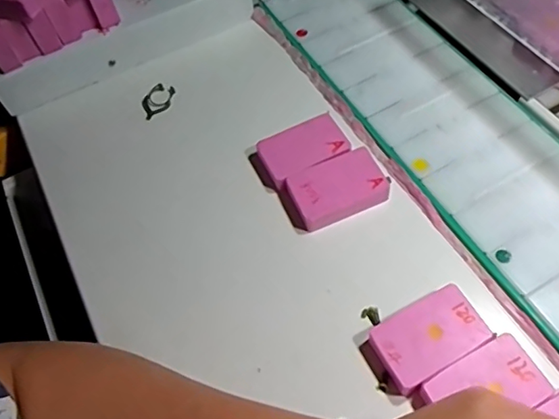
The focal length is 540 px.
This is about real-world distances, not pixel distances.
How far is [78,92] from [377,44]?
286 mm

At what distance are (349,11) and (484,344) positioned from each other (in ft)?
1.139

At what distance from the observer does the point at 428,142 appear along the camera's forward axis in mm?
436

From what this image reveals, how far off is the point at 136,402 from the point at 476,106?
0.349 metres

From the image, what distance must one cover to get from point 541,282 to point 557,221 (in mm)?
52

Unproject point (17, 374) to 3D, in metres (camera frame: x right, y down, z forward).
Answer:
(-0.146, 0.092, 0.311)

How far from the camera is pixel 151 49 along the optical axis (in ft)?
1.706

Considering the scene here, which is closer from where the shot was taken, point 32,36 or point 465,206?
point 465,206

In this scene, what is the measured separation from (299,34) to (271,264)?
0.280 metres

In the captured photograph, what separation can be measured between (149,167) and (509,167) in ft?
1.227

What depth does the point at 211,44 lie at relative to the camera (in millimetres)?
543

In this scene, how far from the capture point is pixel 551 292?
1.178 ft

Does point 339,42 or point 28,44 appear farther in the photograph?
point 339,42

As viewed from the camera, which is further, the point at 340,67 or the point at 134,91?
the point at 134,91

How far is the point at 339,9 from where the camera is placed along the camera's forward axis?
53.4 centimetres

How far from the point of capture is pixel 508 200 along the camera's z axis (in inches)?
15.66

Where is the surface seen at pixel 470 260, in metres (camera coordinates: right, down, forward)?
(0.138, 0.037, 0.387)

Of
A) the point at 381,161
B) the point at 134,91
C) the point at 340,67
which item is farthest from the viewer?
the point at 134,91

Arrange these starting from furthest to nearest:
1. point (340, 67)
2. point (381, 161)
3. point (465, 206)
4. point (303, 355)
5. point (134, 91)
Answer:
point (303, 355), point (134, 91), point (340, 67), point (381, 161), point (465, 206)

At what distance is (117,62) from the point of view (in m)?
0.512

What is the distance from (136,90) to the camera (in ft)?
1.773

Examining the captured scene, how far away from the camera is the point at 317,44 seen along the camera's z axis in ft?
1.686

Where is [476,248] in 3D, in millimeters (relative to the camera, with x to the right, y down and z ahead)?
(142, 28, 386)
